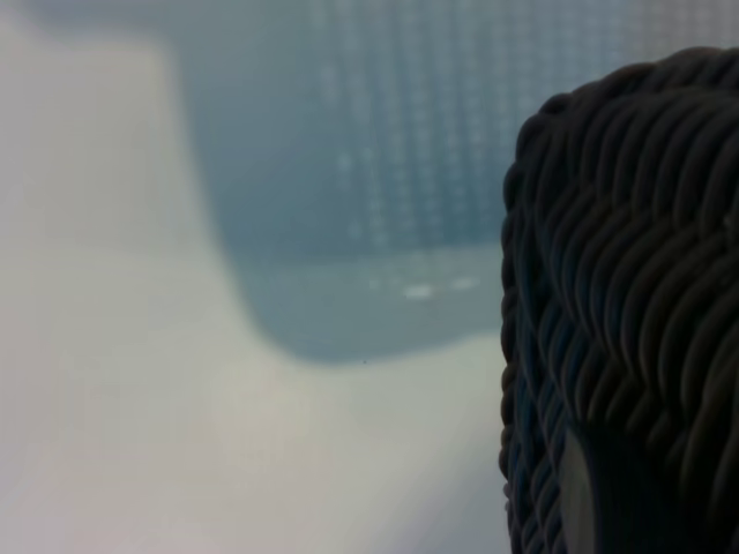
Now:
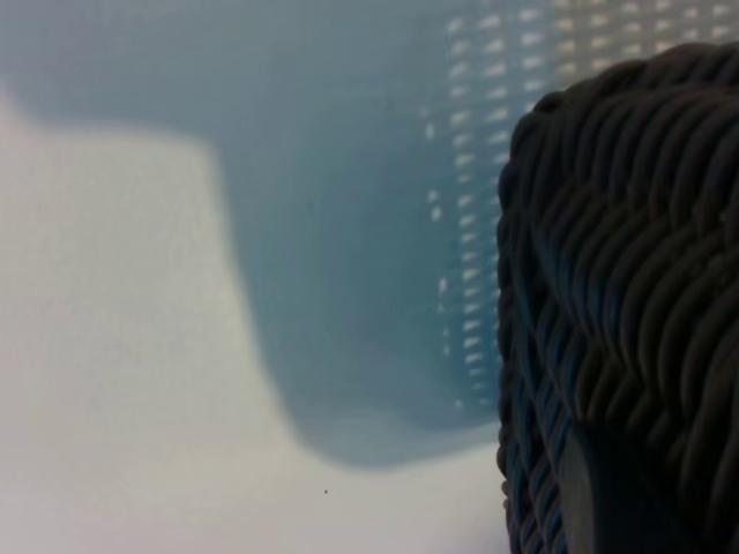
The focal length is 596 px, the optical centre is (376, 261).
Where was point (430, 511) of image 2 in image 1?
[431, 428]
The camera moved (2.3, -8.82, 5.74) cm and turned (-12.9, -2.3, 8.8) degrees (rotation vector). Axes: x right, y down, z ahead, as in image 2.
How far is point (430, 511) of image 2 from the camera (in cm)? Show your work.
Same point in image 1: (431, 428)
Lens distortion: small
With the camera's turn undone = (431, 428) rotated by (12.9, 2.3, -8.8) degrees = (467, 279)
Shift in y = 279 - 511 = -232 px
Pixels from centre = 279 - 261 = 18 px
Depth = (focal length * move down - pixels from centre * move ahead) / shift = (596 * (-8.82) - 18 * 5.74) / (-232) = (-5256.72 - 103.32) / (-232) = -5360.04 / (-232) = 23.1 cm
